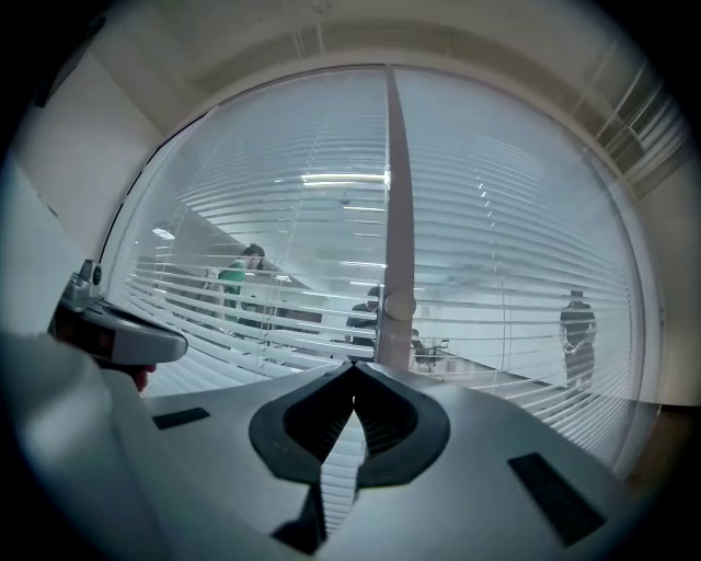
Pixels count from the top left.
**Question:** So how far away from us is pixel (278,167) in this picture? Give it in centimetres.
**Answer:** 29.1 cm.

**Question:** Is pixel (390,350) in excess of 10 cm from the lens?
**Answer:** Yes.

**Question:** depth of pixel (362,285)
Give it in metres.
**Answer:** 0.207 m.

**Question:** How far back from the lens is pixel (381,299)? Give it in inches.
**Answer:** 7.2 in.

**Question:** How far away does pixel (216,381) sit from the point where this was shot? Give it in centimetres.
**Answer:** 18.7 cm.

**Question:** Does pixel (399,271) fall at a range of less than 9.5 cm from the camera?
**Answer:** No.

